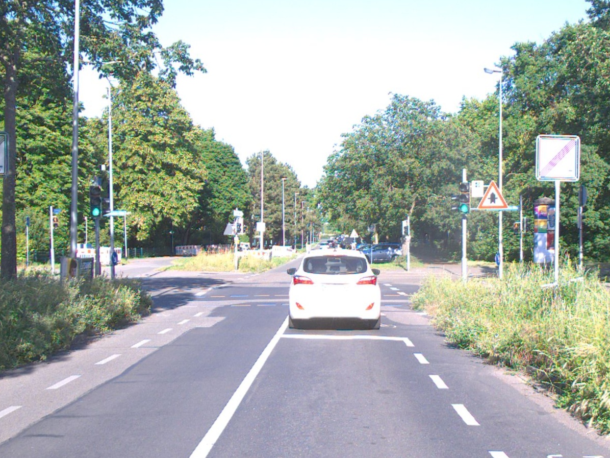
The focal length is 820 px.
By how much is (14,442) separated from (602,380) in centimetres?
519

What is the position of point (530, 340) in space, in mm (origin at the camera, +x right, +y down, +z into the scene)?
(2904, 1365, 10481)

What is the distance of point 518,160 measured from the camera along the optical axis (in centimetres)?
6901

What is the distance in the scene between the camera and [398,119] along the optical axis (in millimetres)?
55888

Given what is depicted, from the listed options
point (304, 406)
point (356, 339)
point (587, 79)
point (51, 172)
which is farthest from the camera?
point (51, 172)

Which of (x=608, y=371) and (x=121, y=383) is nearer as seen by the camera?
(x=608, y=371)

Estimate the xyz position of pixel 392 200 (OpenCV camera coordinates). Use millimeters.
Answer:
(5901, -1806, 55262)

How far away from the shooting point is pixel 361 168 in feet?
185

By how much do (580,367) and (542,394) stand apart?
0.57 m

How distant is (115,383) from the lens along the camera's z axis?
9863mm

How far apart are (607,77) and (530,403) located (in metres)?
20.7

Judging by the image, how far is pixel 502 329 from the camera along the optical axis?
1192cm

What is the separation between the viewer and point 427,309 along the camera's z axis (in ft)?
63.7

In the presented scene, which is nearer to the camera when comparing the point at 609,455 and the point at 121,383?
the point at 609,455

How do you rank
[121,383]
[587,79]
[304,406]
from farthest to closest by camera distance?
[587,79] > [121,383] > [304,406]

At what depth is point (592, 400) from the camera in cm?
751

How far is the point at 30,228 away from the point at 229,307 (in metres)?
32.8

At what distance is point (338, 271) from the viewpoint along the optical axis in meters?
15.0

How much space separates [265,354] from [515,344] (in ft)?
11.7

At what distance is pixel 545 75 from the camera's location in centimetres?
6105

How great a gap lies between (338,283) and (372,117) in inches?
1792

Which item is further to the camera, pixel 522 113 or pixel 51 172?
pixel 522 113

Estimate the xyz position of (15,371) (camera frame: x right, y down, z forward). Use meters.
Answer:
(-3.81, 1.79, 10.97)
